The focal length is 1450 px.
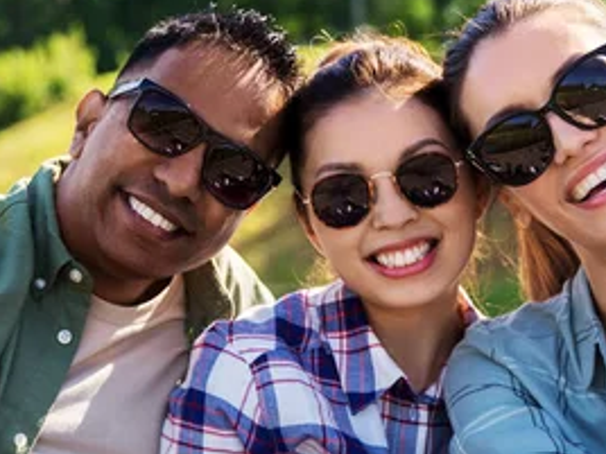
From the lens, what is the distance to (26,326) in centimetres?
301

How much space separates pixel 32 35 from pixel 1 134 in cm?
1525

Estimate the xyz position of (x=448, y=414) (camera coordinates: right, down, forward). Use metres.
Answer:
(0.29, 0.38, 2.90)

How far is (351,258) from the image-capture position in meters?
2.95

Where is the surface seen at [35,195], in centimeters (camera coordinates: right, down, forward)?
(-57, -7, 318)

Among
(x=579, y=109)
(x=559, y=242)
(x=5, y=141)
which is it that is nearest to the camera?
(x=579, y=109)

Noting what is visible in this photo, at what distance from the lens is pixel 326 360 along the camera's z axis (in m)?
2.98

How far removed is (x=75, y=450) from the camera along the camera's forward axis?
118 inches

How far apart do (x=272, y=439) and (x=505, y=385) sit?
1.55ft

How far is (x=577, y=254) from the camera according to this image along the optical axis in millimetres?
3089

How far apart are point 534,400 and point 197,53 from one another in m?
1.05

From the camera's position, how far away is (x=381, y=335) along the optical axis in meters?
3.05

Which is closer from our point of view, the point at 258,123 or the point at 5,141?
the point at 258,123

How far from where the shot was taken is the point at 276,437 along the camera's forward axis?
9.45 ft

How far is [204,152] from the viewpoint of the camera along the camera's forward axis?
306 cm

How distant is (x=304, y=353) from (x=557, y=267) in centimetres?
66

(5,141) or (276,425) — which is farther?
(5,141)

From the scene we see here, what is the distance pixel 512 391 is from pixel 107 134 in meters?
1.03

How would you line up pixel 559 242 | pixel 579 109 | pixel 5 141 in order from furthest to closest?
pixel 5 141 > pixel 559 242 > pixel 579 109

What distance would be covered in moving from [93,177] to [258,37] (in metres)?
0.48

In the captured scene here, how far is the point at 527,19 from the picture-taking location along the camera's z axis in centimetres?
289

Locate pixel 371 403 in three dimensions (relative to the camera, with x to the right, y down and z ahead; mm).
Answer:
(139, 356, 2932)
